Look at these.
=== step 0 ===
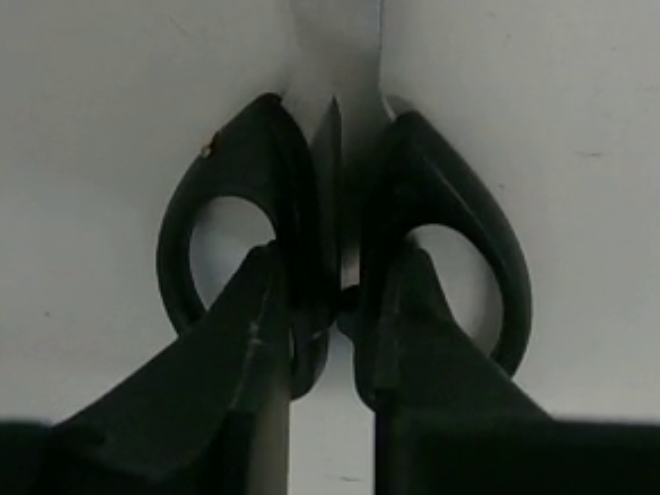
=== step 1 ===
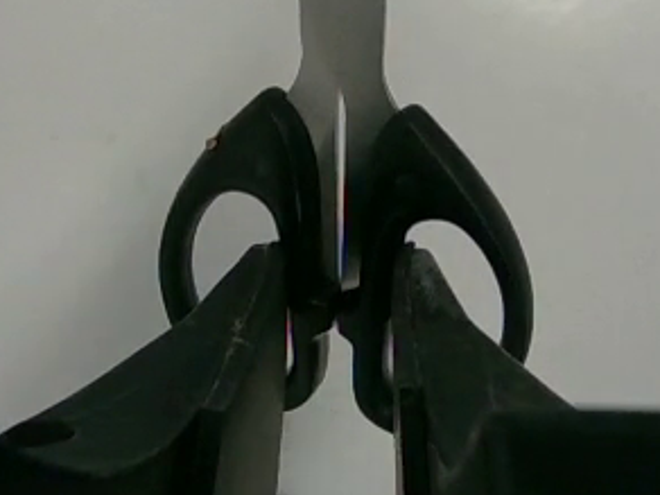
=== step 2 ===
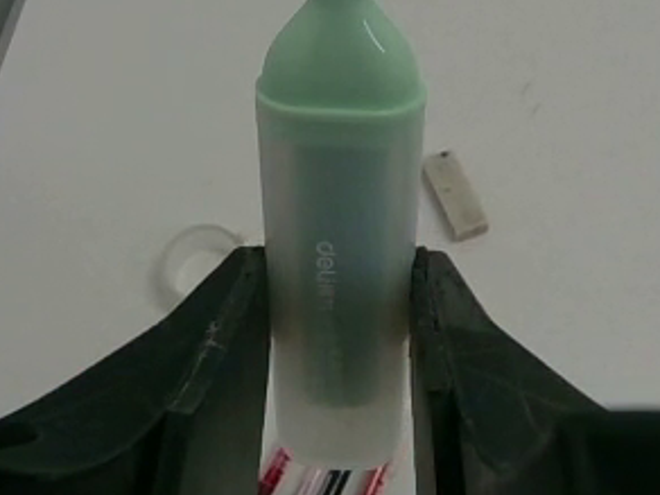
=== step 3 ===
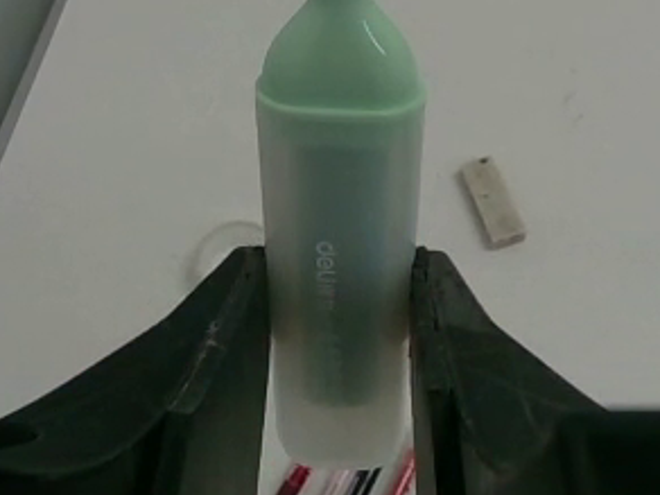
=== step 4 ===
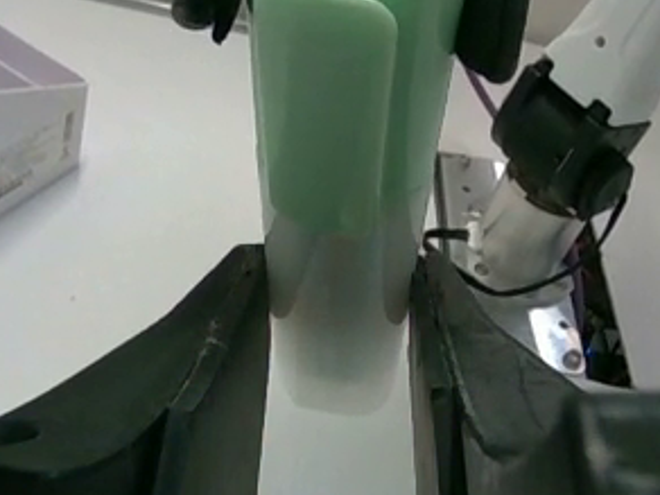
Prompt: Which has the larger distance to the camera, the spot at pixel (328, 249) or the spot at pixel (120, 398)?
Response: The spot at pixel (328, 249)

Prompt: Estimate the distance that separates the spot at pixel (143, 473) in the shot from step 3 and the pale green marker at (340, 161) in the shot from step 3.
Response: 6.2 cm

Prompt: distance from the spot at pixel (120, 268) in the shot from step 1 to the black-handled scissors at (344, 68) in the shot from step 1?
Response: 24.4 cm

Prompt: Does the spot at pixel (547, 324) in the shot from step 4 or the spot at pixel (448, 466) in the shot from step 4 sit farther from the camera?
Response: The spot at pixel (547, 324) in the shot from step 4

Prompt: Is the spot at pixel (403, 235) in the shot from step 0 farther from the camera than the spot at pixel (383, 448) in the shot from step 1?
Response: Yes

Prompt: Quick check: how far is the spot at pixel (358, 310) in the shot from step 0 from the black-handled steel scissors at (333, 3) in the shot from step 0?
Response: 5.0 cm

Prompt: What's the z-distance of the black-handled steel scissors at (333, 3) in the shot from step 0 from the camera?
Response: 12.4 cm

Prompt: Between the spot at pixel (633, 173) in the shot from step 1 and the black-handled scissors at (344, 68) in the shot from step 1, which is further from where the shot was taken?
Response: The spot at pixel (633, 173) in the shot from step 1

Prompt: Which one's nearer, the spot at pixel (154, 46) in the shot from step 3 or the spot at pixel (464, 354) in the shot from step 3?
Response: The spot at pixel (464, 354) in the shot from step 3

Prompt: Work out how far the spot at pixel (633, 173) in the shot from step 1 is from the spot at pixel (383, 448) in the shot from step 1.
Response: 31.0 cm

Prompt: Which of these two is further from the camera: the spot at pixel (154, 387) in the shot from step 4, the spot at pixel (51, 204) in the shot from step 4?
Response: The spot at pixel (51, 204) in the shot from step 4

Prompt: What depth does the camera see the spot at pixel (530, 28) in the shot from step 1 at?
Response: 31.3 cm

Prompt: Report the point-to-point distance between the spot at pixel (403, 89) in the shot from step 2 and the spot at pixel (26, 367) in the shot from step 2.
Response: 42.0 cm

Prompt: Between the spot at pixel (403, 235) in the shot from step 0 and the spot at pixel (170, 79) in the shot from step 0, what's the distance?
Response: 4.5 cm

